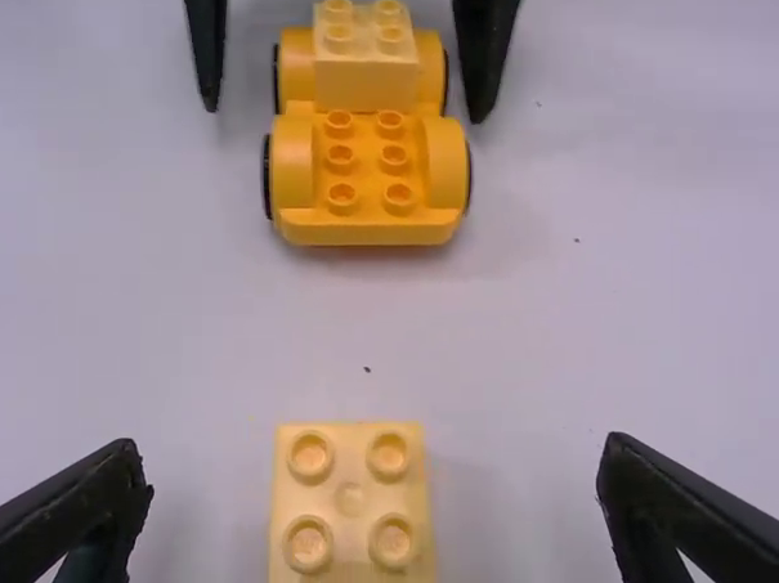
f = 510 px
Distance to the camera of the yellow plastic block at (350, 502), compared with the pale-yellow studded block at (362, 41): closer.
Vertical direction in the photo, the pale-yellow studded block at (362, 41) to the yellow plastic block at (350, 502): down.
